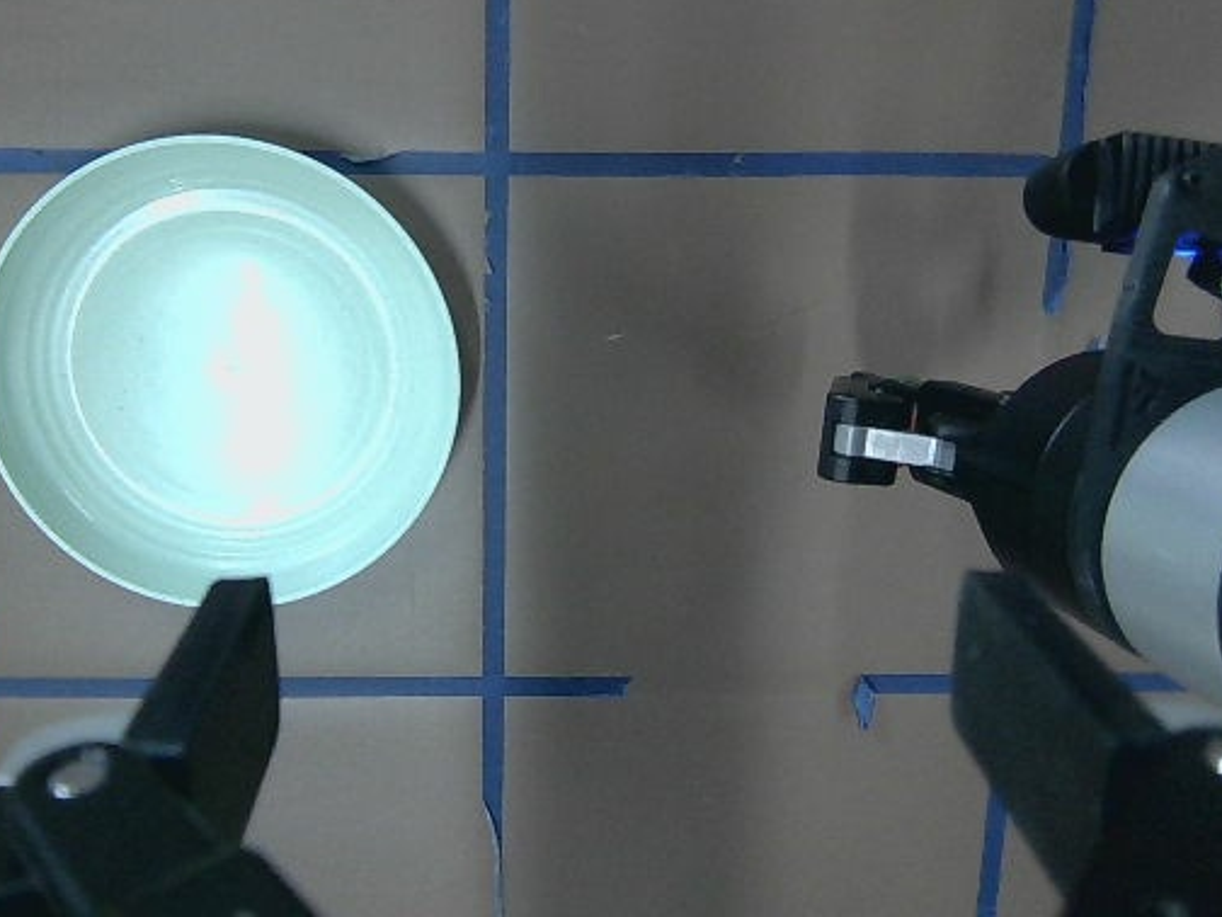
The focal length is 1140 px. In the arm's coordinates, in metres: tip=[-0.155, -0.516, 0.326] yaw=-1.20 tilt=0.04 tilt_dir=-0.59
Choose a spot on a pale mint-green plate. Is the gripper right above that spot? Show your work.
Pale mint-green plate: at (217, 348)
Going straight down, the gripper lands at: (548, 285)
Gap right in the image ≈ -0.138 m
Gap up in the image ≈ -0.023 m
Image right, in the arm's axes = (cos(yaw), sin(yaw)) = (cos(-1.20), sin(-1.20)) = (0.362, -0.932)
Image up, in the arm's axes = (-sin(yaw), cos(yaw)) = (0.932, 0.362)
Move = gap right · image right + gap up · image up = -0.138 · (0.362, -0.932) + (-0.023) · (0.932, 0.362) = (-0.071, 0.120) m
New position = tip + move = (-0.155, -0.516) + (-0.071, 0.120) = (-0.226, -0.396) m
Length of the move = √((-0.071)² + 0.120²) = 0.139 m
Lined up (within 0.02 m)? 0.139 ≥ 0.02, so no
